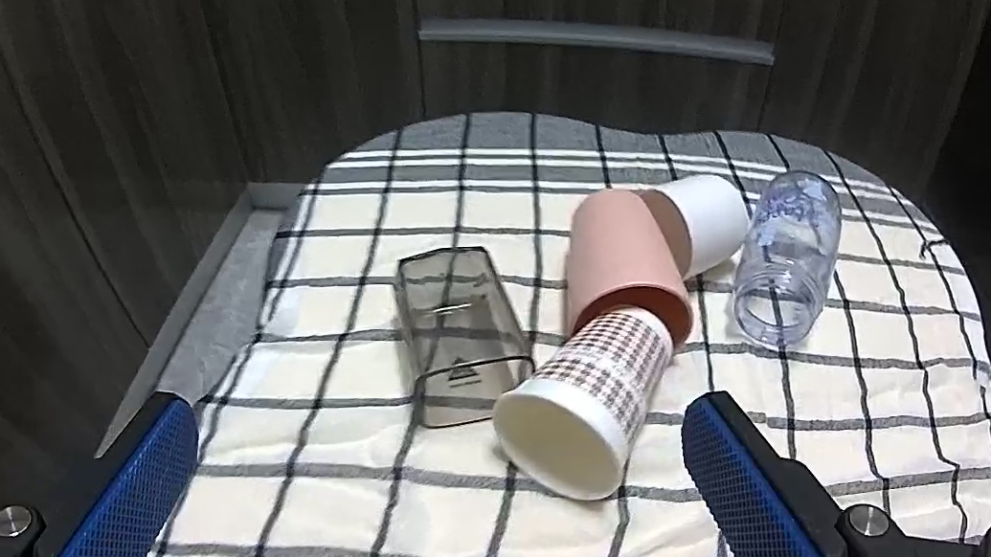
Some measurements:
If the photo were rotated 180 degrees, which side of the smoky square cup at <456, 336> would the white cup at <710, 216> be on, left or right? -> Left
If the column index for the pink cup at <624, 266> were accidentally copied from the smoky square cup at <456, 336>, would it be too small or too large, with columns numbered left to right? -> Too small
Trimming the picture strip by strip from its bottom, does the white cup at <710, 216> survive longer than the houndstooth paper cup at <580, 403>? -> Yes
